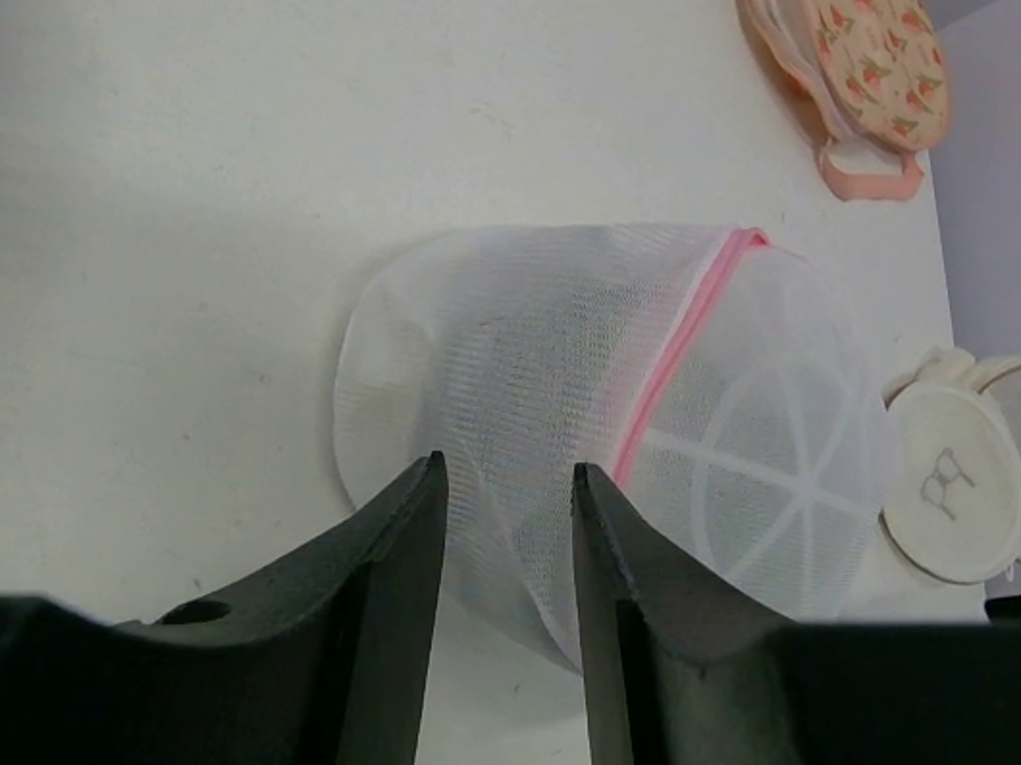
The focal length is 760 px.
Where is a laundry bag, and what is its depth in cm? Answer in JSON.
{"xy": [684, 361], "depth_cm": 21.7}
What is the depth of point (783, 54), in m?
0.54
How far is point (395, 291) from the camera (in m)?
0.29
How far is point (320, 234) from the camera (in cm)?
30.9
